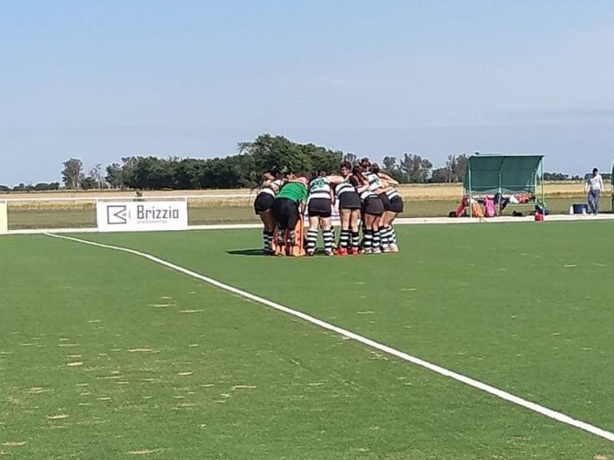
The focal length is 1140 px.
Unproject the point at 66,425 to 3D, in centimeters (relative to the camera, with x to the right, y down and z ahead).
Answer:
(-154, 125, 728)

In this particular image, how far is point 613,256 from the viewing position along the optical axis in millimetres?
20641

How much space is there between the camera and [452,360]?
30.7ft

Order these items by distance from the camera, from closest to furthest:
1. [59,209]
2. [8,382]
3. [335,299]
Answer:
[8,382]
[335,299]
[59,209]

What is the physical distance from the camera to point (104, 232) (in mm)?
35612

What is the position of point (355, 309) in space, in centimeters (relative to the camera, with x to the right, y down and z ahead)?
(56, 91, 1305)

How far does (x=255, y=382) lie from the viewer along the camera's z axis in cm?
860

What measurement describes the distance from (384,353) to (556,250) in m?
13.4

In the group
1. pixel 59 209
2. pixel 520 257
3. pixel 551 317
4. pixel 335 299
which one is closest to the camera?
pixel 551 317

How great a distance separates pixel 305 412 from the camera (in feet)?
24.7

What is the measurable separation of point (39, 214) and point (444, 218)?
26.5 meters

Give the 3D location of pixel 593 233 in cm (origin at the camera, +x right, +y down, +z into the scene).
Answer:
(747, 8, 2968)

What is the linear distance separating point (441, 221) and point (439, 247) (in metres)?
15.5

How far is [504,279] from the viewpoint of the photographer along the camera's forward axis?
1643 cm

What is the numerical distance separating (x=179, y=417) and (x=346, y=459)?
1504 mm

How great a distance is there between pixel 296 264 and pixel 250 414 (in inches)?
492

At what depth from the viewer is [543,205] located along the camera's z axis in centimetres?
4363

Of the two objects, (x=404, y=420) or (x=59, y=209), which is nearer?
(x=404, y=420)

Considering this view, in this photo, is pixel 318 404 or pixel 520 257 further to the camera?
pixel 520 257

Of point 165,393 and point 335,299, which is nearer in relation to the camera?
point 165,393

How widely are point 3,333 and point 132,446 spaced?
5.19 meters

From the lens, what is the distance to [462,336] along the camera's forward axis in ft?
34.9

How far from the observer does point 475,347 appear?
9.99 meters
